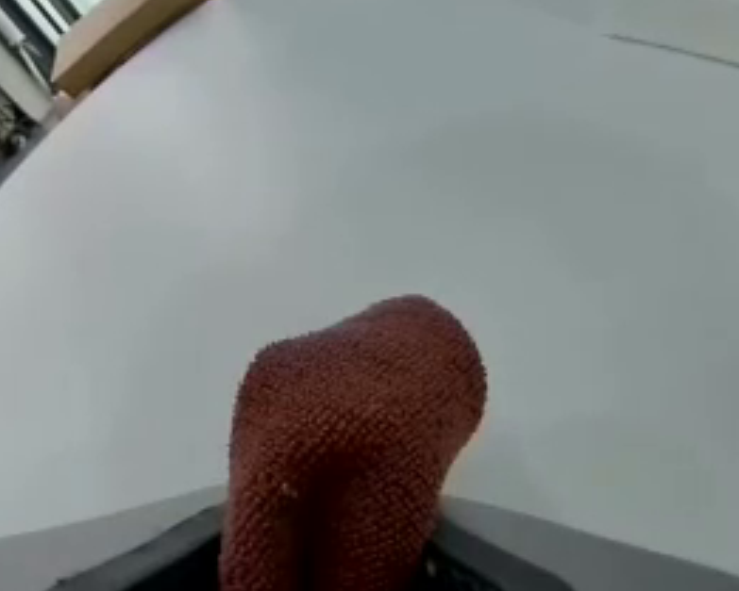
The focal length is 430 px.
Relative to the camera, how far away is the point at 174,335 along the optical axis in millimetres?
206

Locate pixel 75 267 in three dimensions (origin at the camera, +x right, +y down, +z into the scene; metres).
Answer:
(-0.215, -0.020, 0.269)

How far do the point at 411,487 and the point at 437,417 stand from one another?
0.012 m

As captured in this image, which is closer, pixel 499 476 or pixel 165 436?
pixel 499 476

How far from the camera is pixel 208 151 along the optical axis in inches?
11.33

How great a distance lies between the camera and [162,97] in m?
0.374

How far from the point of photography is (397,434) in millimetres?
66

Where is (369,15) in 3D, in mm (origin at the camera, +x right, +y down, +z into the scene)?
(5, -240, 327)

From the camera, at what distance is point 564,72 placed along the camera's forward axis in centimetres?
22.1

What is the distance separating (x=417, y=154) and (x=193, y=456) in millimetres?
183

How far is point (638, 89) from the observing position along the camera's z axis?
198 millimetres

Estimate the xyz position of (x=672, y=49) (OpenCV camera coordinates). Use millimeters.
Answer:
(180, -139, 204)

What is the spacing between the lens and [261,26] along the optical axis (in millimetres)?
389

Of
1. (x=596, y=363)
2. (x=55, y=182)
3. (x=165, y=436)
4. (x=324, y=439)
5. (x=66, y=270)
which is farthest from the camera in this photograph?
(x=55, y=182)

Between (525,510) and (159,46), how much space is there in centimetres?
62.6

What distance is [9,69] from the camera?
2360mm

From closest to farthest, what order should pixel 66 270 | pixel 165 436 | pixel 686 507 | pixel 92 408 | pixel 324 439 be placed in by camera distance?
pixel 324 439 → pixel 686 507 → pixel 165 436 → pixel 92 408 → pixel 66 270

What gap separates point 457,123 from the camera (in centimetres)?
22.3

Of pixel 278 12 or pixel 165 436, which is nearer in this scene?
pixel 165 436

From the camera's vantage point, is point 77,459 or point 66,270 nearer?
point 77,459

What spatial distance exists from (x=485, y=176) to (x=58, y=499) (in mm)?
268

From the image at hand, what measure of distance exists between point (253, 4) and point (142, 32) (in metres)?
0.204
